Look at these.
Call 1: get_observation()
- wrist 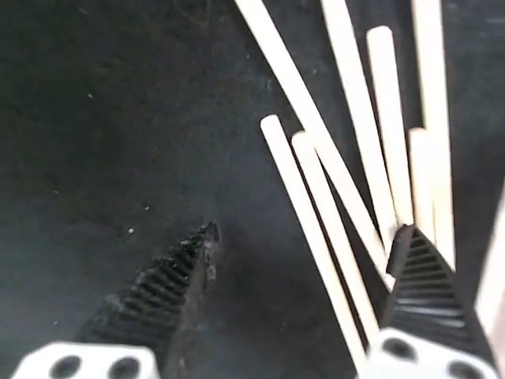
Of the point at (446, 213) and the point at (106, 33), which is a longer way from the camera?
point at (446, 213)
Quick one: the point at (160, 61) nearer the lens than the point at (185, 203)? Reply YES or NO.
YES.
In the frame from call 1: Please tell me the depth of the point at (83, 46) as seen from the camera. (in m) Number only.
0.105
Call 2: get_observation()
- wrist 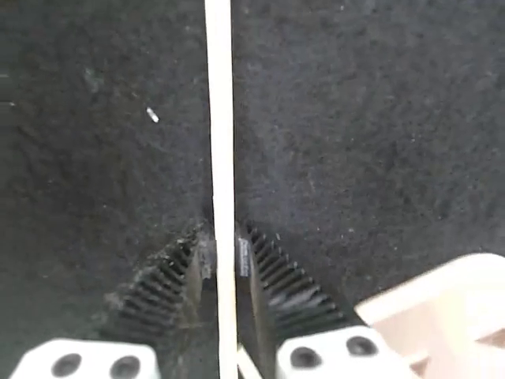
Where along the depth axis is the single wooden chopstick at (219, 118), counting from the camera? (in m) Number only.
0.105
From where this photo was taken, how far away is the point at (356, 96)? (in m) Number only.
0.102
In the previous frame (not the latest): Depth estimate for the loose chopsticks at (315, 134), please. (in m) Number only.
0.112
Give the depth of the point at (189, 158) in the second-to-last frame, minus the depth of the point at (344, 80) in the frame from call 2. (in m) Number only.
0.021
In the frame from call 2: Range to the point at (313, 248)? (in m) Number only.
0.126
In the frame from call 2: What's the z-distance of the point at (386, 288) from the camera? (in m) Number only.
0.134
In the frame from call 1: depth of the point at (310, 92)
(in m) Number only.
0.108
